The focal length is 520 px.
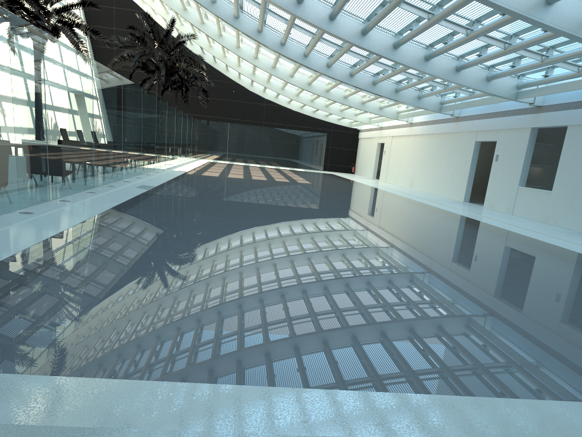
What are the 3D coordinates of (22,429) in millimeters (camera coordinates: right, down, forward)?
(-1150, 890, 2082)

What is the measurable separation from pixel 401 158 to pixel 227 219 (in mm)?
21396

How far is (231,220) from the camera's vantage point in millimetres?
9293

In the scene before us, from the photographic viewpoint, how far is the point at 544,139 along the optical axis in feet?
59.1

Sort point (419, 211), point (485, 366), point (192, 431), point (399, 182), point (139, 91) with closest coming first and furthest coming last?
point (192, 431), point (485, 366), point (419, 211), point (139, 91), point (399, 182)

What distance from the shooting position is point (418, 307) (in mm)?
4789

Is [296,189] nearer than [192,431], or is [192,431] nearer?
[192,431]

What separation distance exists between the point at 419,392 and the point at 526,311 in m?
2.65

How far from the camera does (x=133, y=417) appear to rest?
7.55 ft

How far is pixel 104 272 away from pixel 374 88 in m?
18.1

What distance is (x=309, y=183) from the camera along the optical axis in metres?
23.5

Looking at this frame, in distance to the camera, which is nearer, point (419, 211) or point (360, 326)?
point (360, 326)

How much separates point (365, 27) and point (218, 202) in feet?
21.1

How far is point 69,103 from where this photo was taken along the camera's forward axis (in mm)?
10142

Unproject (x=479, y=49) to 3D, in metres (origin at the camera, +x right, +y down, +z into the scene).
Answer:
(4.94, -4.32, 14.49)

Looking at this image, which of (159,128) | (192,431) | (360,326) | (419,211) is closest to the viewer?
(192,431)

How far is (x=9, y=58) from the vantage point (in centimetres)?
758

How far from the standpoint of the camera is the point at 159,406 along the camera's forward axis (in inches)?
96.1

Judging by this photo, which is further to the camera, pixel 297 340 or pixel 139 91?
pixel 139 91

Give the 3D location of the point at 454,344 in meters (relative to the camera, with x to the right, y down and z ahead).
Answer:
(1.25, 0.96, 3.85)

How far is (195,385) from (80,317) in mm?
1363

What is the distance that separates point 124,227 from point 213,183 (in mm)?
10272

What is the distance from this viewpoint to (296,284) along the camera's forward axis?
5235mm
